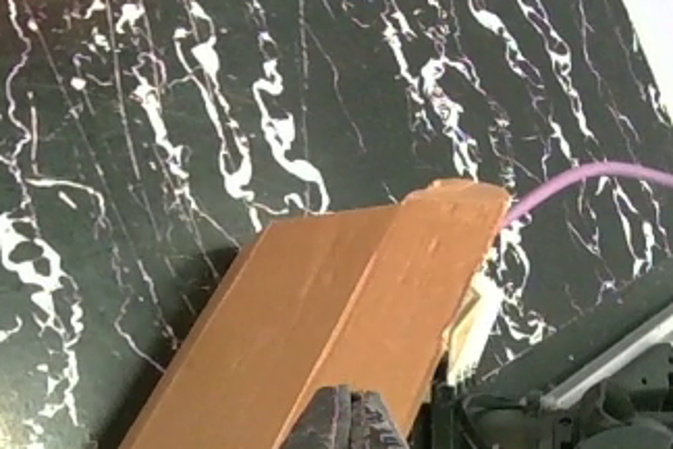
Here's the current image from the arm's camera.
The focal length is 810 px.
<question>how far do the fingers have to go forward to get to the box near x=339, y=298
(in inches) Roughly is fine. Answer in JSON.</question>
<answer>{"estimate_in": 6}</answer>
